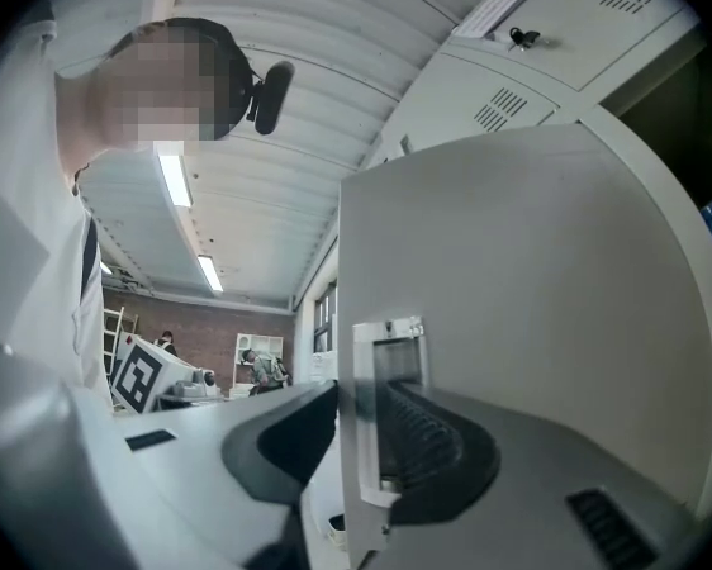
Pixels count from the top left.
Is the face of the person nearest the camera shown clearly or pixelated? The face of the nearest person is pixelated.
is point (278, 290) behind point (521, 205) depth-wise Yes
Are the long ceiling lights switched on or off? The long ceiling lights are switched on.
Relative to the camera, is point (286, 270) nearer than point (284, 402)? No
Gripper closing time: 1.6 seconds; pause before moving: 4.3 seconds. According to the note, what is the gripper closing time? The gripper closing time is 1.6 seconds.
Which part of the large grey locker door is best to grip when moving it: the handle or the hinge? Handle
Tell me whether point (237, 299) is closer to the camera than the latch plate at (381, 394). No
